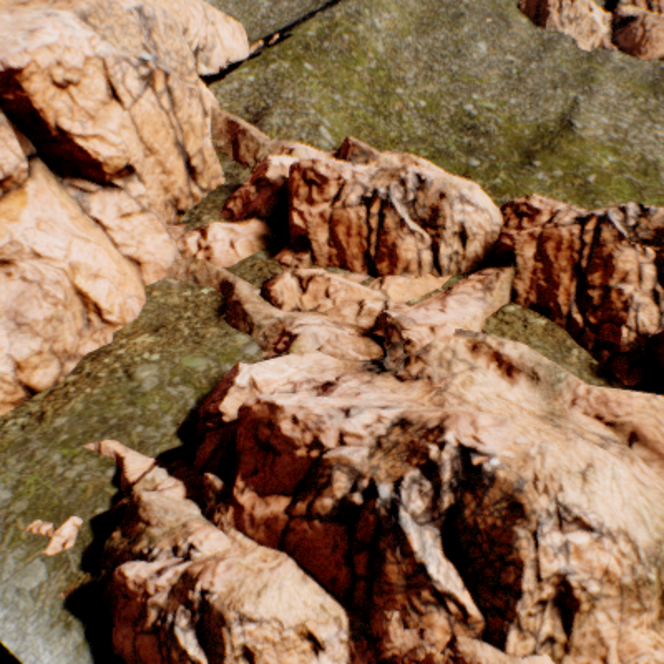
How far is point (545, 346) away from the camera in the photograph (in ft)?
111

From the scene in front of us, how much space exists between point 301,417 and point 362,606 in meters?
7.61

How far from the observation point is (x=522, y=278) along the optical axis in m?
38.2

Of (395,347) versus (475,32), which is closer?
(395,347)

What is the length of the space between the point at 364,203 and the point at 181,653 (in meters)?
31.8

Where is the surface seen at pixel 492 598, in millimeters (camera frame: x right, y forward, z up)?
(5412, 17128, -8956)

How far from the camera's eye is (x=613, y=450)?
24.7m

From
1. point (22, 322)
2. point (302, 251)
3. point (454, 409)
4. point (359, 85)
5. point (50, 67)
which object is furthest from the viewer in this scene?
point (359, 85)

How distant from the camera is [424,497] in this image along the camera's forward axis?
1888 cm

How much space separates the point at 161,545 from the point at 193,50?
55.4m

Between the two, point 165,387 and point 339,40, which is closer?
point 165,387

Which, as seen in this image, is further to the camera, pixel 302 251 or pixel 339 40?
pixel 339 40

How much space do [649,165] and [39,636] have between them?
215 feet

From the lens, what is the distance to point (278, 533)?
20.5 metres

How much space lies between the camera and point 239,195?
157 ft

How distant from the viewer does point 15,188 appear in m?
34.7

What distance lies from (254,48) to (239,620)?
7087 centimetres

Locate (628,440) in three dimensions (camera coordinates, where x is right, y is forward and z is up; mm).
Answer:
(15378, 26138, -5633)

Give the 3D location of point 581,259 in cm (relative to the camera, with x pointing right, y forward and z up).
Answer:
(1766, 3628, 506)

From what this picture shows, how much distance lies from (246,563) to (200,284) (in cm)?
2454

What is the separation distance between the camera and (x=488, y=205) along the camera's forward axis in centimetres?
4289

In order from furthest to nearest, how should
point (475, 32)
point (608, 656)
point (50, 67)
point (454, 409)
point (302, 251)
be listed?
point (475, 32) > point (302, 251) > point (50, 67) > point (454, 409) > point (608, 656)

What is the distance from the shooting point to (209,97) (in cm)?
5766
